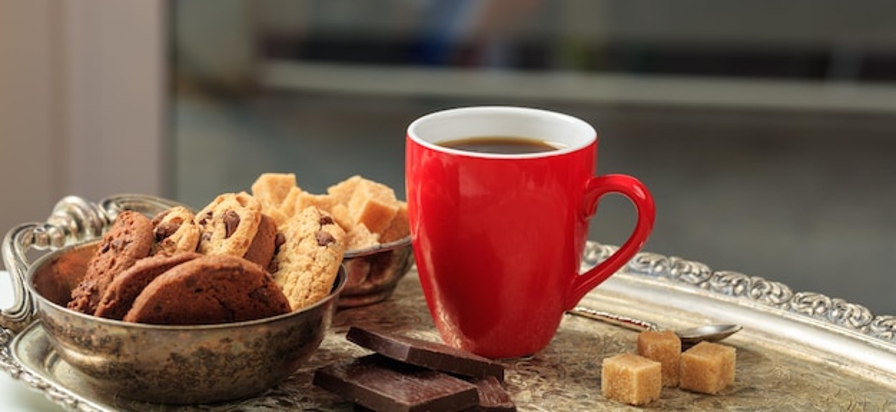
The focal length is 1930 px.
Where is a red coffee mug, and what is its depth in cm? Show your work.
Location: (508, 225)
Endpoints: (503, 356), (514, 108)
Apparent size = √((514 - 503)² + (356 - 108)²) = 248 px
Real size ≈ 11.0 cm
Depth = focal length · real size / apparent size = 1930 · 11.0 / 248 = 85.6 cm
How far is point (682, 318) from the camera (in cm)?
94.6
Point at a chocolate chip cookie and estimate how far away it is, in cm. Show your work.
Location: (209, 293)
Endpoints: (133, 302), (278, 288)
Apparent size = √((278 - 133)² + (302 - 288)²) = 146 px
Real size ≈ 5.9 cm
Depth = focal length · real size / apparent size = 1930 · 5.9 / 146 = 78.0 cm
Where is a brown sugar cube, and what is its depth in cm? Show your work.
Location: (631, 379)
Endpoints: (601, 375), (661, 382)
Apparent size = √((661 - 601)² + (382 - 375)²) = 60 px
Real size ≈ 2.6 cm
Depth = focal length · real size / apparent size = 1930 · 2.6 / 60 = 83.6 cm
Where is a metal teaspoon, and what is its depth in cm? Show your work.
Location: (651, 326)
Endpoints: (567, 312), (736, 332)
Apparent size = √((736 - 567)² + (332 - 312)²) = 170 px
Real size ≈ 7.9 cm
Depth = focal length · real size / apparent size = 1930 · 7.9 / 170 = 89.7 cm
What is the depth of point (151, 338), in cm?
77.7
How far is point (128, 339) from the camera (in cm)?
78.0
